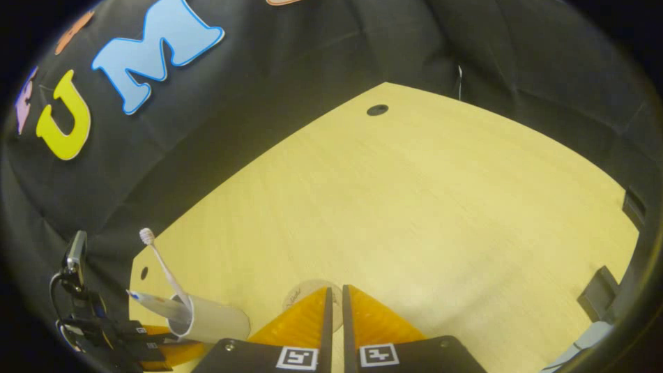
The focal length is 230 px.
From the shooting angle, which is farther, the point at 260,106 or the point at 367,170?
the point at 260,106

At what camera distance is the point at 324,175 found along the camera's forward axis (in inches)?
15.76

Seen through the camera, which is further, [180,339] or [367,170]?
[367,170]

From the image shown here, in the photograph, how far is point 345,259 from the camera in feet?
0.89

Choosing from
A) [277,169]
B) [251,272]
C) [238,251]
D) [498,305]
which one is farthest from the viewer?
[277,169]

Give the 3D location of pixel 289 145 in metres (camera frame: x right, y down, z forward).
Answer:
(-0.097, -0.113, 0.531)

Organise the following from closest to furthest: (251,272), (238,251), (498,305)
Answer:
(498,305)
(251,272)
(238,251)

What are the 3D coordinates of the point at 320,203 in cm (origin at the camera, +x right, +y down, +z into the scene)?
(-1.7, 2.9, 35.7)

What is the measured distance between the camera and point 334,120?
0.53m

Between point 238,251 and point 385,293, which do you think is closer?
point 385,293

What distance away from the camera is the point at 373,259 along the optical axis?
0.853 feet

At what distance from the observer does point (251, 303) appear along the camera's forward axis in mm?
266

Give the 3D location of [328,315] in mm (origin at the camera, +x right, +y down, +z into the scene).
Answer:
(-1, 74, 100)

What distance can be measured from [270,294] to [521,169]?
397 millimetres

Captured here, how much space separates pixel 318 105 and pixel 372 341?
552mm

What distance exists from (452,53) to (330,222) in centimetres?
61.4

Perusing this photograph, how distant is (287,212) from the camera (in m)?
0.37

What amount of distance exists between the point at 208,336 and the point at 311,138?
0.47m

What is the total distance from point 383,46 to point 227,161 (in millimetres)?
510

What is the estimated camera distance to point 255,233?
36.3 centimetres

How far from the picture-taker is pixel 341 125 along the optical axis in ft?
1.63

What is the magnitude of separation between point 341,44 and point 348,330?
57.3 cm

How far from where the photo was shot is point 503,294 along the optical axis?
16.7 cm
